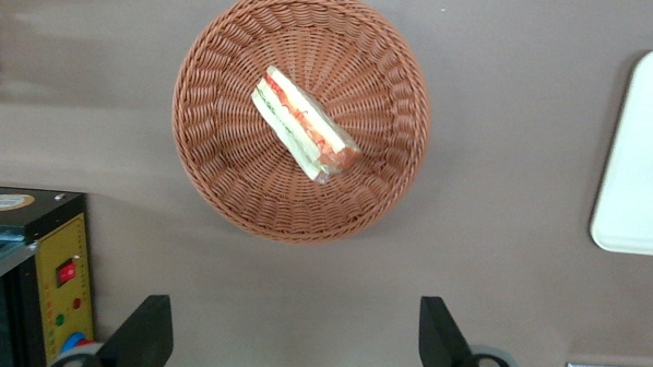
camera frame is x right, y down, z forward. where is the sandwich, in centimeters?
=> (-2.8, -4.5, 44.1)
